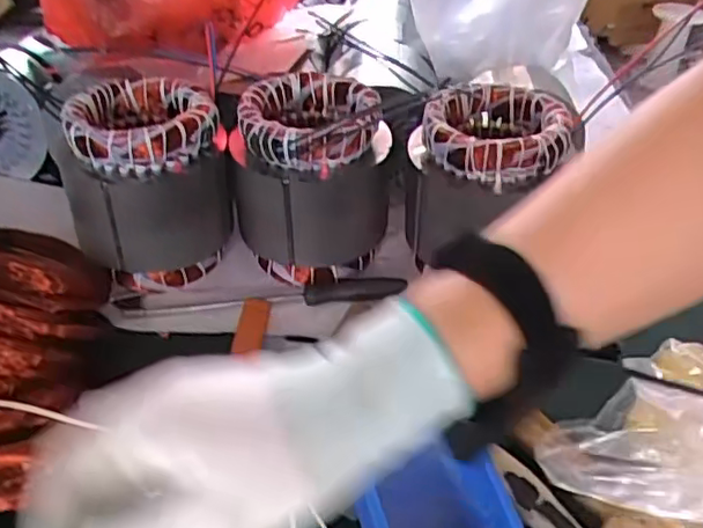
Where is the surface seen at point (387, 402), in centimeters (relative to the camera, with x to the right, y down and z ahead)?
(1.4, 5.3, 26.4)

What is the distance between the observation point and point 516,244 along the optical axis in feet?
0.950

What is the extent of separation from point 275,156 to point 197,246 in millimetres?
144

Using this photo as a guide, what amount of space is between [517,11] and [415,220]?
344 millimetres

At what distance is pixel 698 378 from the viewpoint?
527 mm

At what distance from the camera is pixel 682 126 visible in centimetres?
28.7

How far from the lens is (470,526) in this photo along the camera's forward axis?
47.2cm

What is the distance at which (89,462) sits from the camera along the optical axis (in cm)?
25.3

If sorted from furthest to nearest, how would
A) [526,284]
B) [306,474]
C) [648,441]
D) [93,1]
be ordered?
[93,1] → [648,441] → [526,284] → [306,474]

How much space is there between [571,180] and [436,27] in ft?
2.197

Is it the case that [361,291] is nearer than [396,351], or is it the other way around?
[396,351]

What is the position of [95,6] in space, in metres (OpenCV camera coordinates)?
(-0.269, -0.270, 0.720)

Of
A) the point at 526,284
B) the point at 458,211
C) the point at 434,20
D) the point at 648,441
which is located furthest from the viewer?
the point at 434,20

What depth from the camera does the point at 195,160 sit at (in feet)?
2.153

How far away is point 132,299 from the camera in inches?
27.30

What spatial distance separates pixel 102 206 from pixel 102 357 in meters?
0.142

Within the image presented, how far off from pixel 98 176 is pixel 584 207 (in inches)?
18.77

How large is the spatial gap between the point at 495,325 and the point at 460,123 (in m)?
0.482

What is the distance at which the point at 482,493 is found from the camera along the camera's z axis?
0.472 m

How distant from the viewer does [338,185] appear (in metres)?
0.644

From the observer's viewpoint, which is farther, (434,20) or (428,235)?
(434,20)

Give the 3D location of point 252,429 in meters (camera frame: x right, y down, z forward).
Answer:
(-0.036, 0.060, 0.251)

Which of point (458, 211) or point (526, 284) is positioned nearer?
point (526, 284)
